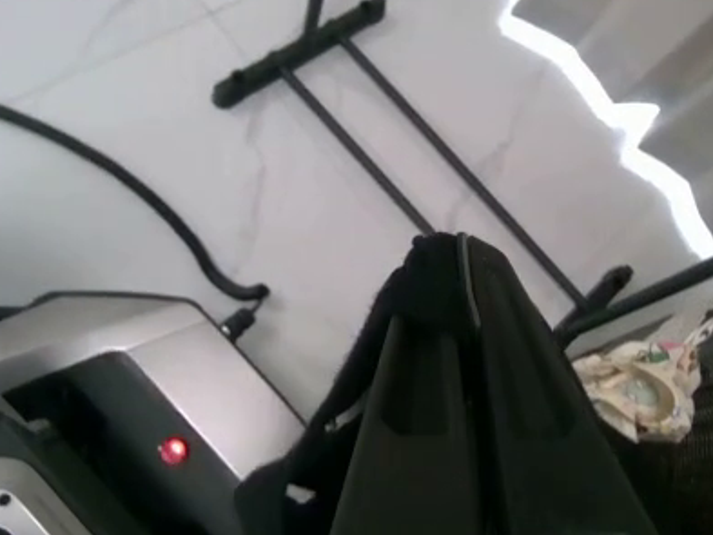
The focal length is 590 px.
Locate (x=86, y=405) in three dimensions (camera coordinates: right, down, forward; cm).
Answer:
(-29.2, 14.9, 65.7)

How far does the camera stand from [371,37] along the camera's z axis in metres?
1.172

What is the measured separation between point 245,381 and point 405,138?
2.048 feet

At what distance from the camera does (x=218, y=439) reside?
0.662 m

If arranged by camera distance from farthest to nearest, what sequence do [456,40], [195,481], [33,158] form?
[456,40] > [33,158] > [195,481]

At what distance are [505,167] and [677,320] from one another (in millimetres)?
534

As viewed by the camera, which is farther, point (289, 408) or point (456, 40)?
point (456, 40)

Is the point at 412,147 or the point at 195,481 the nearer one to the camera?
the point at 195,481

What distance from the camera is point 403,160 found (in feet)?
3.657

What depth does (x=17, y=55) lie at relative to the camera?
100.3cm

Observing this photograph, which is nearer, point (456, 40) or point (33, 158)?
point (33, 158)

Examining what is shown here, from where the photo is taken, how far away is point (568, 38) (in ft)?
3.804

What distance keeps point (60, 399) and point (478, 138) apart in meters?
0.855

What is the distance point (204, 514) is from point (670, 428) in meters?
0.485

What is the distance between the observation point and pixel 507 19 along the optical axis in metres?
1.228

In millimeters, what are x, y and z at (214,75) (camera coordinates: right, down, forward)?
(-254, -349, 1081)

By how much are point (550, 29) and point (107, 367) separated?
1040 mm

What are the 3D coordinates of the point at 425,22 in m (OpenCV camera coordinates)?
(0.144, -0.509, 1.205)

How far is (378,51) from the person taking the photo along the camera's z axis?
1.167 m

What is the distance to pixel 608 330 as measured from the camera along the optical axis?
0.944m

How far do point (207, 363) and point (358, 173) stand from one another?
52.3 cm

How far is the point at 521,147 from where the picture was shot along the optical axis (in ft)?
3.839

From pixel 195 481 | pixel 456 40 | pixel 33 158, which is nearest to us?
pixel 195 481
